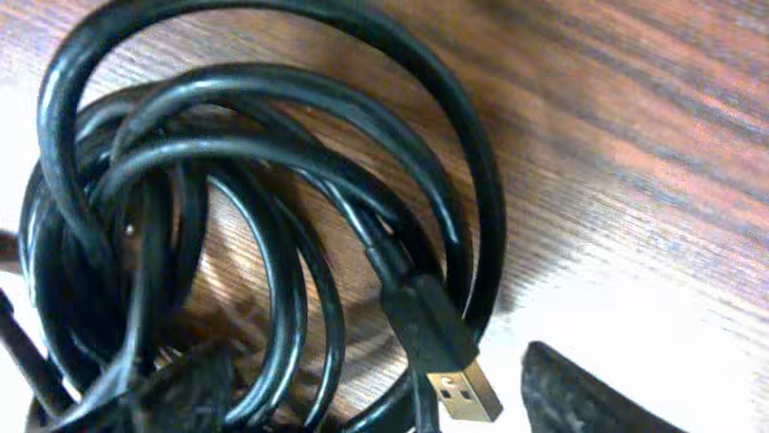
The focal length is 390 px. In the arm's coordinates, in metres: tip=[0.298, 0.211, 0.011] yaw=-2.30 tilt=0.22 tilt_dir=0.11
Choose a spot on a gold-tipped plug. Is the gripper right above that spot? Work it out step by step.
Gold-tipped plug: pixel (463, 391)
Spot straight below the gripper: (392, 313)
Gap right in the picture ≈ 0.021 m
Gap up in the picture ≈ 0.001 m
Picture right, in the arm's axes = (cos(yaw), sin(yaw)) = (cos(-2.30), sin(-2.30)) = (-0.666, -0.746)
Picture up, in the arm's axes = (-sin(yaw), cos(yaw)) = (0.746, -0.666)
Move = gap right * picture right + gap up * picture up = 0.021 * (-0.666, -0.746) + 0.001 * (0.746, -0.666) = (-0.013, -0.016) m
Goal = tip + move = (0.298, 0.211) + (-0.013, -0.016) = (0.285, 0.195) m
Distance to move = sqrt((-0.013)^2 + (-0.016)^2) = 0.021 m
Lined up (within 0.02 m)? 0.021 >= 0.02, so no
